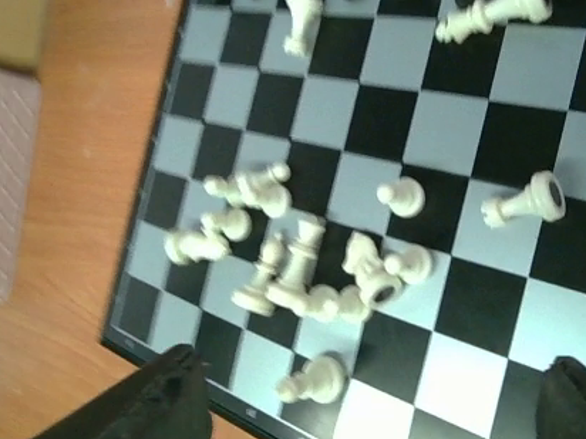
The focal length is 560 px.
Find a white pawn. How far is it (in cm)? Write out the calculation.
Position in the image: (539, 201)
Edge pixels: (483, 218), (562, 191)
Apparent span = √((562 - 483)² + (218 - 191)²) = 83 px
Physical span ≈ 3.0 cm
Distance = focal length · physical span / apparent span = 560 · 3.0 / 83 = 20.2 cm
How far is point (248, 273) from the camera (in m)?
0.276
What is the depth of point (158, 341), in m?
0.302
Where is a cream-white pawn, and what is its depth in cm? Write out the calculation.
Position in the image: (319, 382)
Edge pixels: (289, 403), (343, 367)
Apparent span = √((343 - 289)² + (403 - 367)²) = 65 px
Physical span ≈ 2.7 cm
Distance = focal length · physical span / apparent span = 560 · 2.7 / 65 = 23.3 cm
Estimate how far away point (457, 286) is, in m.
0.222
